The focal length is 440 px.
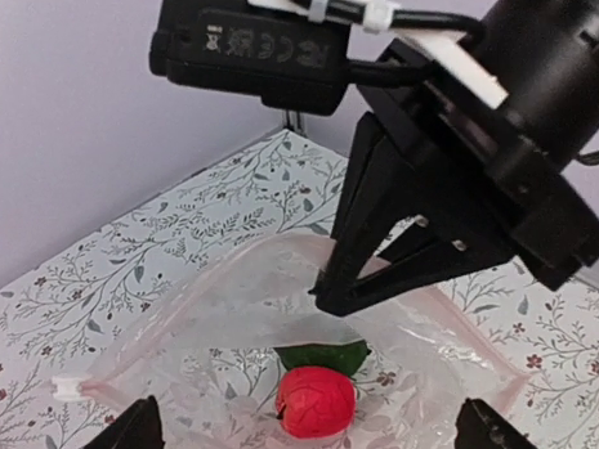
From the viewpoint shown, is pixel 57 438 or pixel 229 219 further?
pixel 229 219

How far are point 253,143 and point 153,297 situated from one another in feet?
1.180

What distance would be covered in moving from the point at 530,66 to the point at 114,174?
24.29 inches

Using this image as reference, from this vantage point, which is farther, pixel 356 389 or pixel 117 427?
pixel 356 389

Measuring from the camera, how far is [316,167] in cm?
69.5

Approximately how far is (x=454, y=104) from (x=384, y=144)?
2.7 cm

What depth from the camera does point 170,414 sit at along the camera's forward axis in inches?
15.77

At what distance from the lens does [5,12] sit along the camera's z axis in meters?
0.399

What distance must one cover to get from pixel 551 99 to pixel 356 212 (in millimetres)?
75

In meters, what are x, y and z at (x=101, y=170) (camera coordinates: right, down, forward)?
(-0.293, -0.077, 0.600)

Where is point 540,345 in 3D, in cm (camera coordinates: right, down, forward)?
(26.3, 13.6, 42.1)

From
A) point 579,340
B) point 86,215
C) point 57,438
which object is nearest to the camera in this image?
point 57,438

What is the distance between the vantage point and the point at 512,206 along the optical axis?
0.121 meters

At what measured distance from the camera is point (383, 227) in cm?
14.3

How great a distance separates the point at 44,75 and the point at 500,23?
0.542 metres

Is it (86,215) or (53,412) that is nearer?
(53,412)

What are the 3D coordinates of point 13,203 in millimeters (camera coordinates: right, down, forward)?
(-393, -24, 517)

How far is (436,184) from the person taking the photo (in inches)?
4.94

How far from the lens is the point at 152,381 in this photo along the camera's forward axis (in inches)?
16.85

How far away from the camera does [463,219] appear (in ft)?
0.439

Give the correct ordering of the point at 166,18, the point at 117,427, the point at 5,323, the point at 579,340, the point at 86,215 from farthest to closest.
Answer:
1. the point at 86,215
2. the point at 5,323
3. the point at 579,340
4. the point at 166,18
5. the point at 117,427

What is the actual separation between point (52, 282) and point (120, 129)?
24.0cm

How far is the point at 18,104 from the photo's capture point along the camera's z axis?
46.6 cm
